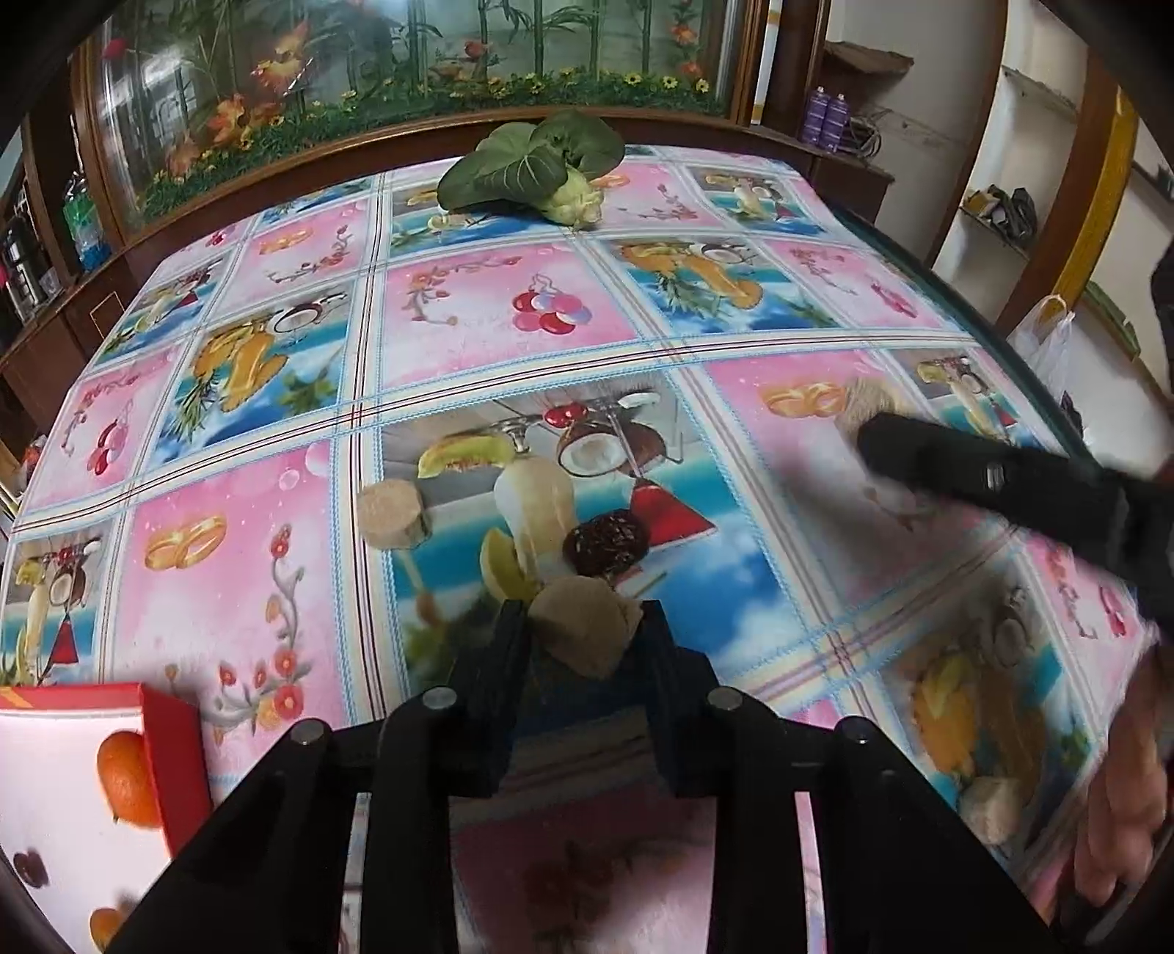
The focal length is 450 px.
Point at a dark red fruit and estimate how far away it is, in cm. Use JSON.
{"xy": [605, 543], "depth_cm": 13.1}
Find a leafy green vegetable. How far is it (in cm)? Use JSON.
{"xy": [536, 165], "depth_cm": 25.3}
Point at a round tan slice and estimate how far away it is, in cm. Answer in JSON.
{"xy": [392, 514], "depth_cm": 13.4}
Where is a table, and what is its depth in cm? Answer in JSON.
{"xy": [734, 257], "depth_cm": 28.0}
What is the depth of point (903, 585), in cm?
14.1
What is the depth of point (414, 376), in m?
0.188
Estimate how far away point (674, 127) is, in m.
0.894
